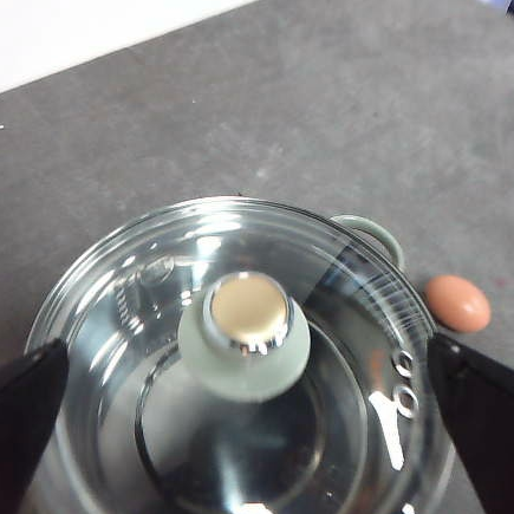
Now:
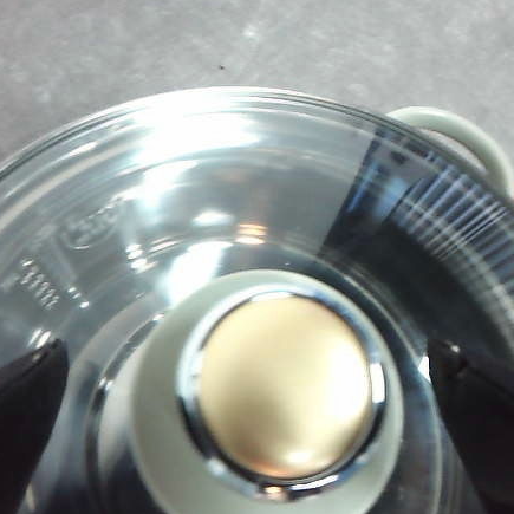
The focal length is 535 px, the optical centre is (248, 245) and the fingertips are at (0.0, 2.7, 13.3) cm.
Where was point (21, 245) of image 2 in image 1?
[117, 279]
